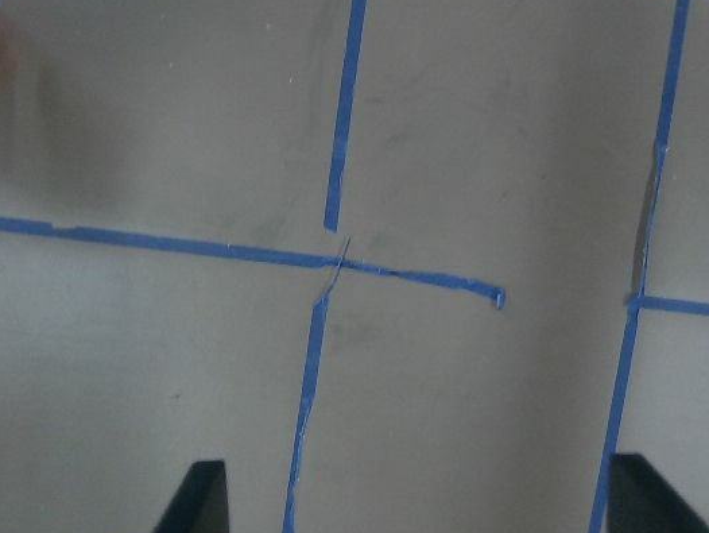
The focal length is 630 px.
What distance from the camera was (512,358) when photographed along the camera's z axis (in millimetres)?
473

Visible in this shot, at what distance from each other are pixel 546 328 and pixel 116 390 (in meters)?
0.32

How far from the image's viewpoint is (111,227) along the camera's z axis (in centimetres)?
43.7

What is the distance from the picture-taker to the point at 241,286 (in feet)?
1.48

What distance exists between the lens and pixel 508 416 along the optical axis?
478 mm

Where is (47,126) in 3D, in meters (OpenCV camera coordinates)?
(-0.208, -0.095, 0.425)

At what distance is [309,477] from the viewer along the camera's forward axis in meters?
0.47

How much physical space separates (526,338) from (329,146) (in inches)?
8.06

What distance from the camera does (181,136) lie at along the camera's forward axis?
433mm

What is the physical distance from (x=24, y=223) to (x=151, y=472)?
0.650ft

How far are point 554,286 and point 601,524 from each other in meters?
0.20

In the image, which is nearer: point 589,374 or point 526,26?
point 526,26

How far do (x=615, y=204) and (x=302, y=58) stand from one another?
0.25m

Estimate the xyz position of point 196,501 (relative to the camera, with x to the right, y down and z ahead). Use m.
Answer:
(-0.032, 0.047, 0.127)

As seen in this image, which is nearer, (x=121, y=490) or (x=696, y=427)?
(x=121, y=490)

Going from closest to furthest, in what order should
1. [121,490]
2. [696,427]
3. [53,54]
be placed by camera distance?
[53,54] → [121,490] → [696,427]

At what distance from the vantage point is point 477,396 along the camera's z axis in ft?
1.56

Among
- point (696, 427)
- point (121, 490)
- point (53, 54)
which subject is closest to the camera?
point (53, 54)

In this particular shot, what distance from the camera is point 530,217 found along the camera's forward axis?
18.12 inches

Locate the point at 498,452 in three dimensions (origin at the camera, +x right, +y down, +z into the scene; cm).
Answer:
(11.0, 14.2, 48.1)

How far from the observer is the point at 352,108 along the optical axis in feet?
1.44

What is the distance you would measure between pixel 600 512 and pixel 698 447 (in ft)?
0.31

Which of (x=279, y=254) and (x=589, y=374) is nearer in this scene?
(x=279, y=254)
